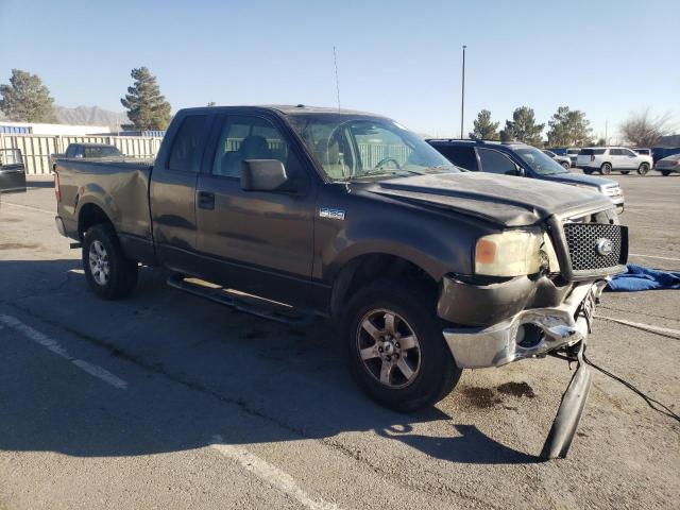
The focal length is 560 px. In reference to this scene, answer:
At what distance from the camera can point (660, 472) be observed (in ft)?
9.93

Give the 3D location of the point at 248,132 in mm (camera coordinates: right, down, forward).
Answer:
(-766, -1023, 4652)

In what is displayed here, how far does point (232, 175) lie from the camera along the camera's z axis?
4.66m

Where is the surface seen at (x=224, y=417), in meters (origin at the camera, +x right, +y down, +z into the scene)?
(-0.75, 1.05, 3.61)

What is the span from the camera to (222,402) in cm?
382

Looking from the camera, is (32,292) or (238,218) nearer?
(238,218)

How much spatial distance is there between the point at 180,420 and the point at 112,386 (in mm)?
796

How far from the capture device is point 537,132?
71.2m

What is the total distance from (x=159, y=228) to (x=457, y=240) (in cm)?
320

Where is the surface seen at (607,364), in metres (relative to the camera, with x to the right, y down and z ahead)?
(2.14, 0.88, 4.46)

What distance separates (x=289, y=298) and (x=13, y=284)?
4.41m

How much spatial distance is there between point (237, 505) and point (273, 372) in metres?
1.61

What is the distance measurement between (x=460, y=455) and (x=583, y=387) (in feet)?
3.30

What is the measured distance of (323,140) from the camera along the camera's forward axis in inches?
170

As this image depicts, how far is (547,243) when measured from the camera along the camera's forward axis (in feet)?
10.9

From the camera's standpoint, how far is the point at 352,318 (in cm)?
379

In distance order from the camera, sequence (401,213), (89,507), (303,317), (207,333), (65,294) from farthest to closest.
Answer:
1. (65,294)
2. (207,333)
3. (303,317)
4. (401,213)
5. (89,507)

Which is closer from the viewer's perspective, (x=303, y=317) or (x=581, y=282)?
(x=581, y=282)

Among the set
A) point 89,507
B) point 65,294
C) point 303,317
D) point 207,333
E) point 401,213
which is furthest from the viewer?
point 65,294

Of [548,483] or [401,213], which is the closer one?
[548,483]

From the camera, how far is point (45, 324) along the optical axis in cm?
534

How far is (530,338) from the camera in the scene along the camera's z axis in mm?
3387

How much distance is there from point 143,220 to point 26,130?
54946 mm
